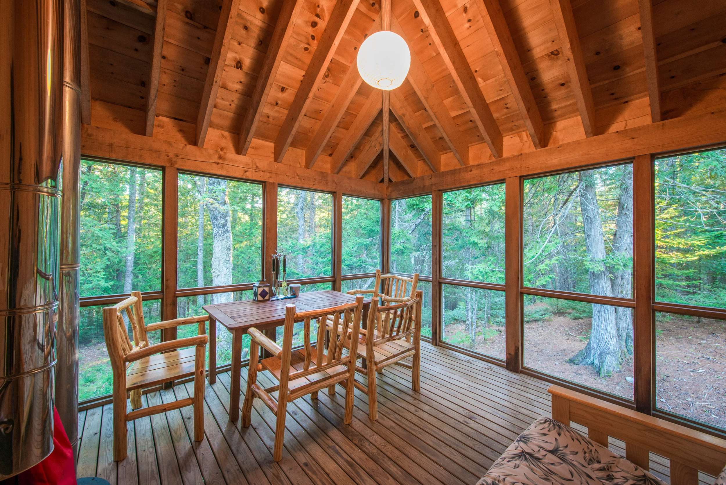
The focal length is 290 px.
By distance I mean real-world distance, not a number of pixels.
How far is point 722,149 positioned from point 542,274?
1.67 metres

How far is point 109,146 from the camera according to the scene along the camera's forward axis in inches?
105

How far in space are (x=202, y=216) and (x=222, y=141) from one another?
896mm

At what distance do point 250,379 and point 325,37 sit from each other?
309 cm

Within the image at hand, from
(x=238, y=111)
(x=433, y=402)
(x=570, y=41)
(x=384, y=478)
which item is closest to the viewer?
(x=384, y=478)

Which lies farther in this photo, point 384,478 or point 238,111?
point 238,111

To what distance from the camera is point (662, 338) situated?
8.25 feet

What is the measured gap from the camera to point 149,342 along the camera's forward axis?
2.56m

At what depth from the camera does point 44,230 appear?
1175mm

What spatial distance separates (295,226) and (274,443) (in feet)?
8.40

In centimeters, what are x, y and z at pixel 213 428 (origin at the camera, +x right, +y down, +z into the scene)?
(-118, 146, 228)

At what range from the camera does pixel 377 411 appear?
98.7 inches

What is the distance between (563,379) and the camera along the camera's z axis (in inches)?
120

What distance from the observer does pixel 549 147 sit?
3070mm

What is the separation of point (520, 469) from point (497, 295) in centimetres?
255

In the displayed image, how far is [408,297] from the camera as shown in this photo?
336 centimetres

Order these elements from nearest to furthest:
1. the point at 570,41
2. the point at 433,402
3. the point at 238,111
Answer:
the point at 570,41 → the point at 433,402 → the point at 238,111

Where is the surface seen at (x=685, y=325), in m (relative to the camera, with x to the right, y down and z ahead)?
(2.71, 0.70, 2.43)

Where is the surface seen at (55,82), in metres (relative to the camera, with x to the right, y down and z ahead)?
(-1.30, -0.67, 1.22)

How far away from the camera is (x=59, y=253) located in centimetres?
171

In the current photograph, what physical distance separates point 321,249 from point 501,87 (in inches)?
117

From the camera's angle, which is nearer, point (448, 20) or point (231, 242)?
point (448, 20)
